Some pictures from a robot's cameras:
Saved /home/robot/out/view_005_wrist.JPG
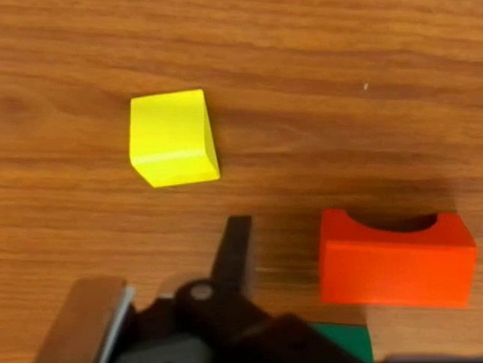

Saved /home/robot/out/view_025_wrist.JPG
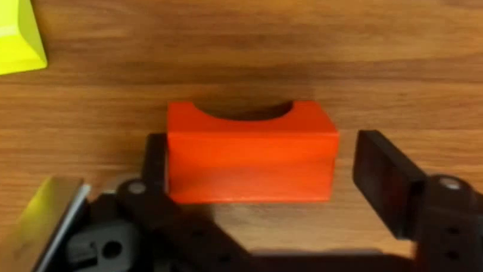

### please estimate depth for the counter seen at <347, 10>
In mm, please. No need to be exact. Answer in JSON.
{"value_mm": 164}

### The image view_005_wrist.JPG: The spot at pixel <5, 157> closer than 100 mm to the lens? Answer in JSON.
{"value": false}

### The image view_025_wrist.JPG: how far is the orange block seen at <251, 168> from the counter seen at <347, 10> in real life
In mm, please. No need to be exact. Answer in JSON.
{"value_mm": 68}

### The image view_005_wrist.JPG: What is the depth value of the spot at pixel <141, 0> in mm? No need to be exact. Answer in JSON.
{"value_mm": 212}

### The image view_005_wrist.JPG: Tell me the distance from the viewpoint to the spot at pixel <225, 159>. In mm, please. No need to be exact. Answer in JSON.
{"value_mm": 232}

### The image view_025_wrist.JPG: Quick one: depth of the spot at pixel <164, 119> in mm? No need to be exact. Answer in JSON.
{"value_mm": 175}

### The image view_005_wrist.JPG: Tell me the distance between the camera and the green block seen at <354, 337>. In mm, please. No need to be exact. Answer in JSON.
{"value_mm": 250}

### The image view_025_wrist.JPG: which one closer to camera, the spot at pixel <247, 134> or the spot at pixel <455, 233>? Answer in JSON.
{"value": "spot at pixel <455, 233>"}

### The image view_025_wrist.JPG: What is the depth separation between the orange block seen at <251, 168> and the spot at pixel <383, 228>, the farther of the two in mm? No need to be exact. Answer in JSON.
{"value_mm": 54}

